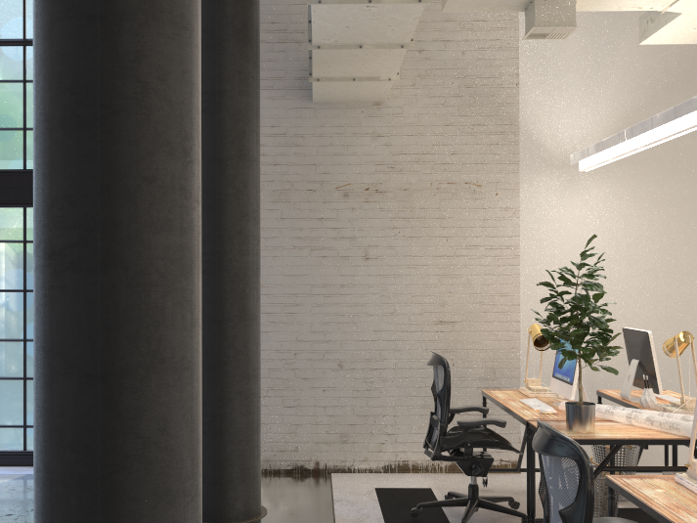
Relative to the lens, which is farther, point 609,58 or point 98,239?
point 609,58

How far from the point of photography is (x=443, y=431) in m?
5.46

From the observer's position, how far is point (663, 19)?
17.7ft

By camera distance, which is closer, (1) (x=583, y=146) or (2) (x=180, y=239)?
(2) (x=180, y=239)

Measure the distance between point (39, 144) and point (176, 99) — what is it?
0.44 meters

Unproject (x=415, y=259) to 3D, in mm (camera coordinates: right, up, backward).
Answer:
(542, 15, -7057)

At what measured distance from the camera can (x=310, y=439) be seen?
6998 millimetres

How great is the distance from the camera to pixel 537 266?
23.3 feet

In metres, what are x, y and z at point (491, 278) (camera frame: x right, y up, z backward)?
(1.15, -0.14, -7.08)

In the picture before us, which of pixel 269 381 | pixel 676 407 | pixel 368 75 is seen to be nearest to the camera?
pixel 676 407

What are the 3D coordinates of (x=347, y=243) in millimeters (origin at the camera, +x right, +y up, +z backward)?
(-10, 142, -7038)

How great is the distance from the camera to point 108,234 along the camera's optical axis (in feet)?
8.16

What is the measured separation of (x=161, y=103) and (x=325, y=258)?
450 cm

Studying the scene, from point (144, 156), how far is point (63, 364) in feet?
2.15

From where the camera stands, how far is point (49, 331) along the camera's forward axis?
8.30 ft

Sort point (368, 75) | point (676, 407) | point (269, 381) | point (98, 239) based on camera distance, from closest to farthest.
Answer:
1. point (98, 239)
2. point (676, 407)
3. point (368, 75)
4. point (269, 381)

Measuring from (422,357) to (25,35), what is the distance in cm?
431

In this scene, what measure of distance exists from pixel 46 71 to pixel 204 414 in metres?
3.40

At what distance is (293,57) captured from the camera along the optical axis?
7044mm

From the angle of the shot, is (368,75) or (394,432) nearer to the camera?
(368,75)

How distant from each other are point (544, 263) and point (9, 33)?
16.1 feet

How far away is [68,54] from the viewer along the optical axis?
251 centimetres

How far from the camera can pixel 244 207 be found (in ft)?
18.5
